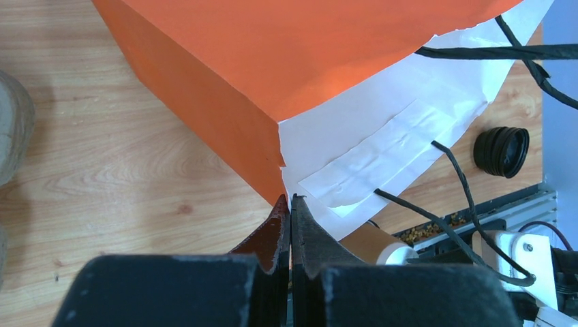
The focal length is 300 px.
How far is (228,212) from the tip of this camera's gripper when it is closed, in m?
0.236

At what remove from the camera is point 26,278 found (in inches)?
11.32

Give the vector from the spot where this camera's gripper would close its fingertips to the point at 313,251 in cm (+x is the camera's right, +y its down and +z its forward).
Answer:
(0.7, 0.6, -6.9)

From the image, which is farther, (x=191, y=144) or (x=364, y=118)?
(x=191, y=144)

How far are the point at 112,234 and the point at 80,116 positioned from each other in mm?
127

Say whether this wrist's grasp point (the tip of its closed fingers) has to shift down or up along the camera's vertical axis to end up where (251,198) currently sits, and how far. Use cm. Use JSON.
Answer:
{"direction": "down", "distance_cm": 2.4}

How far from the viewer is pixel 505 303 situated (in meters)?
0.031

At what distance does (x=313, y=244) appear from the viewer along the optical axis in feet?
0.283

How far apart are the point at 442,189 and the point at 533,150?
29.2 centimetres

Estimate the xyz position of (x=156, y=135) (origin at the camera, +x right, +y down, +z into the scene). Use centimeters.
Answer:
(-15.3, -3.4, 32.6)

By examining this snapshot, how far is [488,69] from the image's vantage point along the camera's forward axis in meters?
0.231

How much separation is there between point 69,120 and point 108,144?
0.040m

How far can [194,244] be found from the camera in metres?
0.353

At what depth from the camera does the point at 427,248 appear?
52.5 cm

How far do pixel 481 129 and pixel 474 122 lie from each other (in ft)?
0.076

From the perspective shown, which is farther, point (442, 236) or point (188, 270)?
point (442, 236)

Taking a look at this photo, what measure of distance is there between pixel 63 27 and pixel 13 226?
0.650 feet

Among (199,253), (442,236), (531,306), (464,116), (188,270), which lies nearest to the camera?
(188,270)

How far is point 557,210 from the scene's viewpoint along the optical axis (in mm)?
698

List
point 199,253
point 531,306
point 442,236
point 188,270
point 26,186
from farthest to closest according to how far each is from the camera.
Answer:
point 442,236, point 199,253, point 26,186, point 531,306, point 188,270

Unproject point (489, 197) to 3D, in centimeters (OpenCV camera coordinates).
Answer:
(39.0, 6.2, 58.6)

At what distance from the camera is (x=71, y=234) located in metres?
0.300

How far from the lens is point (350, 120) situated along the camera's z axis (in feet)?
0.813

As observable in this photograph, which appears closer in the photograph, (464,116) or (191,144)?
(464,116)

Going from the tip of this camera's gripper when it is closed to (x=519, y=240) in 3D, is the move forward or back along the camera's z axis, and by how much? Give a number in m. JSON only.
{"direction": "forward", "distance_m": 0.057}

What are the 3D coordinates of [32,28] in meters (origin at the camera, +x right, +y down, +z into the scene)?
(-0.246, -0.130, 0.274)

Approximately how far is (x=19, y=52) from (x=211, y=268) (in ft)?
1.188
